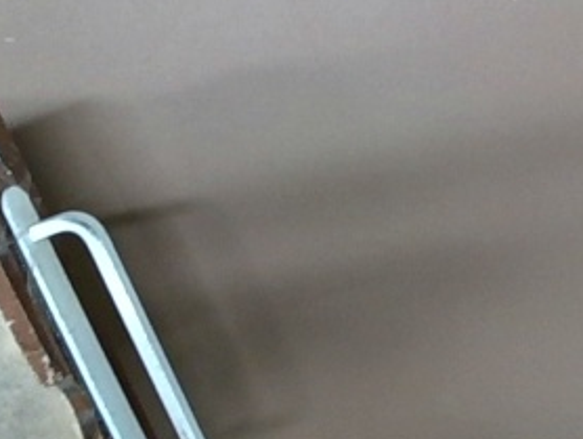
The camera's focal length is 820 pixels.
Q1. Estimate depth: the spot at pixel 305,412. Give it in inches.
A1. 24.1 inches

Q2. How far is the spot at pixel 523,66 from where the picture was taken, in inches?
A2. 21.2 inches

Q3. Give me the range from the camera to the spot at pixel 225,5. Give it in inches.
A3. 21.1 inches

Q4. what is distance between the spot at pixel 414,372 and the spot at pixel 523,66
Give it in inches.
A4. 9.2 inches

